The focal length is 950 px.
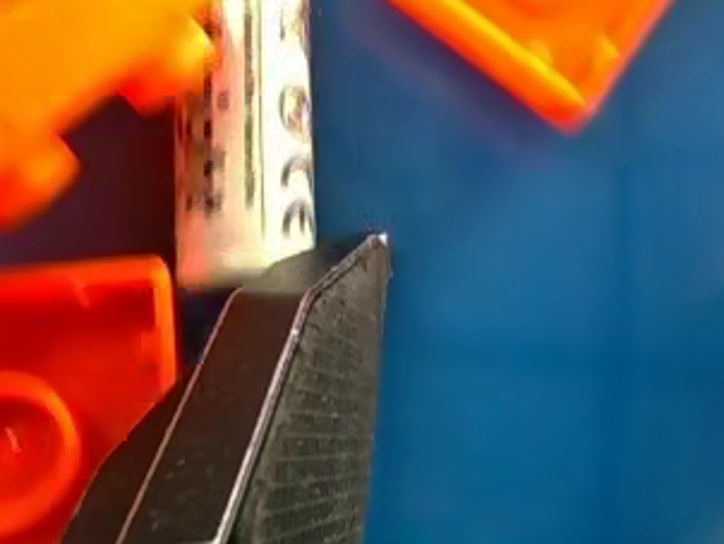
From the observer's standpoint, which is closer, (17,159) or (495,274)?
(17,159)

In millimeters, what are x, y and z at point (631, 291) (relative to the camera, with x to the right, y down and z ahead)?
(32, 2, 108)

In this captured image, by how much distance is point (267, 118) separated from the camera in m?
0.10

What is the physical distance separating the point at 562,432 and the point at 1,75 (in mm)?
67

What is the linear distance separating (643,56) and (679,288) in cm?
2.9

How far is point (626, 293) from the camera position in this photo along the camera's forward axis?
0.11 meters

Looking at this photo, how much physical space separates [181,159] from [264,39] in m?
0.01

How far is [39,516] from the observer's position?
9.2cm

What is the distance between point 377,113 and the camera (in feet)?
0.36

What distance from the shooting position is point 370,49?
109mm

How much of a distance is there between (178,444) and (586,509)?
0.05 metres

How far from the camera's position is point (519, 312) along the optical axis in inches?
4.22

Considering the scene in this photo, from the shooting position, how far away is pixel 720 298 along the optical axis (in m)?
0.11

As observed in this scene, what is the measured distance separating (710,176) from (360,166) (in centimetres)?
4.2

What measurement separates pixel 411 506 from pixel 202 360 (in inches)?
1.44

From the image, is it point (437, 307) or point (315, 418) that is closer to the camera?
point (315, 418)

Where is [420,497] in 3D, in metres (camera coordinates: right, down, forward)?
(0.007, 0.024, 0.104)

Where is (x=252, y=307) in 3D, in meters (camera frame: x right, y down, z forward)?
(-0.009, 0.003, 0.085)

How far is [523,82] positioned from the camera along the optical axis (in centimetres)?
10.0

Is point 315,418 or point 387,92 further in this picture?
point 387,92

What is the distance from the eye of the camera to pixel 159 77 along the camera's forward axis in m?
0.09
